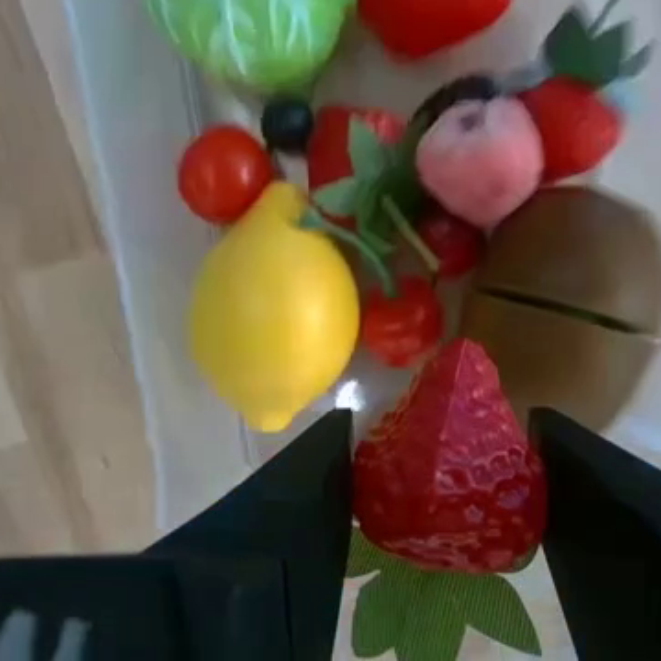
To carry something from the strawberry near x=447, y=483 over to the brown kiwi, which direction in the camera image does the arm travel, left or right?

right

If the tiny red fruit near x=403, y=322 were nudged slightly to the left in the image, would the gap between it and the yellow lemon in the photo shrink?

yes

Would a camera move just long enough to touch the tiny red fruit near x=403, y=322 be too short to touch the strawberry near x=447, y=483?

no

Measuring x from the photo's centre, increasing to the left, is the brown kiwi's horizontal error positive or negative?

negative

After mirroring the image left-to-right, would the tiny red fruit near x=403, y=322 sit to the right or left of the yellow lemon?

left

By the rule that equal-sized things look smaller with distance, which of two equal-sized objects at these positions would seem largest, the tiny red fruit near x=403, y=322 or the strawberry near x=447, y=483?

the strawberry

